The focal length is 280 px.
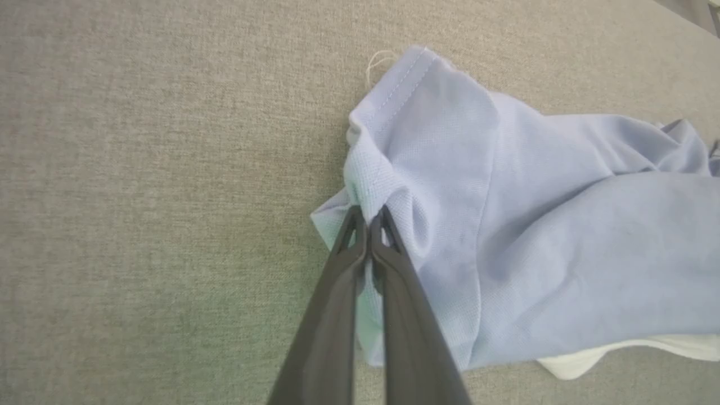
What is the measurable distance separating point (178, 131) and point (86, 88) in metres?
0.040

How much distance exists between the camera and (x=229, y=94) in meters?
0.125

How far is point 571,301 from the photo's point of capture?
0.400ft

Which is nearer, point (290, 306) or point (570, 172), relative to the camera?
point (290, 306)

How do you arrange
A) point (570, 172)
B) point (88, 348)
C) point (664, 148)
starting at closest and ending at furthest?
point (88, 348)
point (570, 172)
point (664, 148)

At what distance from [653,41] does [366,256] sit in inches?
14.80

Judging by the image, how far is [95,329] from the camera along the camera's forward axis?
10.1 cm

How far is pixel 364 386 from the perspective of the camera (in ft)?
0.408

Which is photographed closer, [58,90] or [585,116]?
[58,90]

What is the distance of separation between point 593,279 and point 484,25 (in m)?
0.163

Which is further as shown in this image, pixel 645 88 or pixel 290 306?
pixel 645 88

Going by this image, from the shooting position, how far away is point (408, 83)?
0.128 m

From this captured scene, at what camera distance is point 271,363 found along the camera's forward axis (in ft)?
0.388

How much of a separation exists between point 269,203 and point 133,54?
8.8cm

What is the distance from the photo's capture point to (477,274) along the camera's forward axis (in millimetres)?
117

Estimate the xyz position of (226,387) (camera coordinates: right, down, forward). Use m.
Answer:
(-0.056, 0.084, 0.113)

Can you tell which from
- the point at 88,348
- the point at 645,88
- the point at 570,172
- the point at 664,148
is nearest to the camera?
the point at 88,348

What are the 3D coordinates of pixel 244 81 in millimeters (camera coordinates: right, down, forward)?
(-54, -52, 127)

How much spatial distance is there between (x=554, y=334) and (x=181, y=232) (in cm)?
17.1

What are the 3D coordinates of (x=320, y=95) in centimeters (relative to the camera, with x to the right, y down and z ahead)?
(-2.0, -4.8, 13.7)

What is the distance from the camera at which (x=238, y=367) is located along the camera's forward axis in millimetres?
114

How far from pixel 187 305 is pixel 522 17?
26.8 centimetres

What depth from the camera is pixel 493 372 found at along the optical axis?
15.0 centimetres
